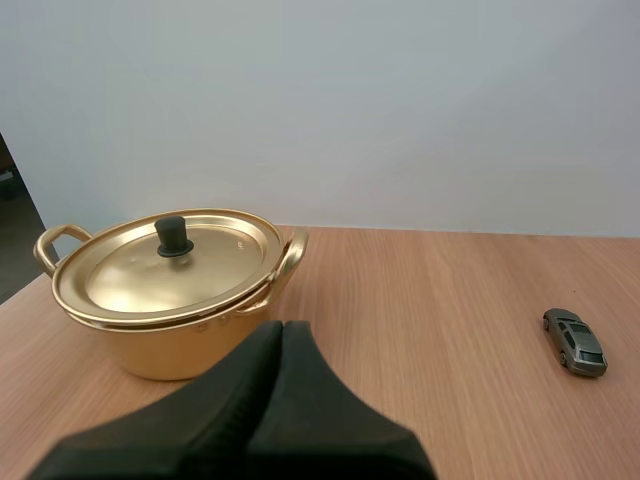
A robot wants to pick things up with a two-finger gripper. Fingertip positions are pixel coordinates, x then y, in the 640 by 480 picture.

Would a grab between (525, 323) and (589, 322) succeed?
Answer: Yes

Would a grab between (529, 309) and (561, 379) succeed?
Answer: No

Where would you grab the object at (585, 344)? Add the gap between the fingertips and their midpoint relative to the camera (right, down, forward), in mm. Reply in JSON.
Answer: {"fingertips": [[526, 348], [619, 348]], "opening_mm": 71, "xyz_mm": [191, 84, 299]}

